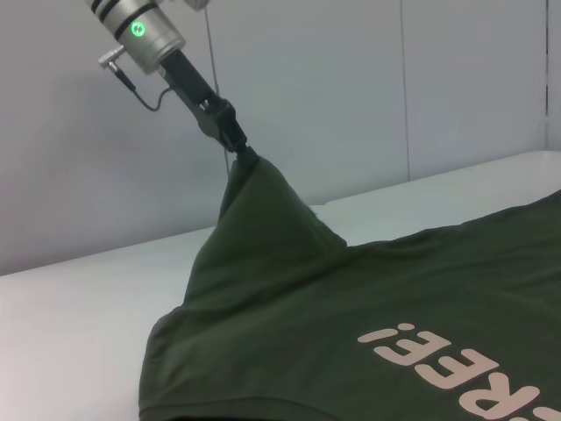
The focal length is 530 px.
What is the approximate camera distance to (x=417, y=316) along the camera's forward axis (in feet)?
1.513

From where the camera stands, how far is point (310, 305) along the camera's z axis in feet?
1.655

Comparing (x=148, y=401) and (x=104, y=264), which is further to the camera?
(x=104, y=264)

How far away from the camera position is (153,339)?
1.508 ft

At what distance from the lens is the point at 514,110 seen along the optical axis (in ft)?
3.821

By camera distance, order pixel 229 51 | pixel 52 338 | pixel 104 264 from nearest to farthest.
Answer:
pixel 52 338, pixel 104 264, pixel 229 51

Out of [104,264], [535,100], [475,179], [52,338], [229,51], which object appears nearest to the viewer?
[52,338]

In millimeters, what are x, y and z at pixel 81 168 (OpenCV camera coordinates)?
(-304, -65, 798)

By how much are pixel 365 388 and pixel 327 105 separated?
68.0cm

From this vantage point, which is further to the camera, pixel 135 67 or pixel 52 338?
pixel 135 67

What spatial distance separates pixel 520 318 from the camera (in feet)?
1.429

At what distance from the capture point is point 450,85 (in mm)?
1082

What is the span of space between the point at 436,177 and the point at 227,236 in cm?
60.9

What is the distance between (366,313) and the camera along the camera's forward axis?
47.8cm

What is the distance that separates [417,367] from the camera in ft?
1.250

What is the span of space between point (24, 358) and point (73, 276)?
0.224m

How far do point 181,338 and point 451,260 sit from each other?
30.5cm

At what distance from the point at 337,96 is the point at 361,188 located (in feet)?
0.599

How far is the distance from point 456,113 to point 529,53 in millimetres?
226

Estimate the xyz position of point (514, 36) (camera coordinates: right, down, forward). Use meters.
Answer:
(0.480, -0.370, 1.128)

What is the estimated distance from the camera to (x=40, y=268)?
2.450 feet

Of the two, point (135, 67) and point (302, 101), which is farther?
point (302, 101)

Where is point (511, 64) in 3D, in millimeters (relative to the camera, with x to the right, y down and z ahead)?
(479, -314, 1139)
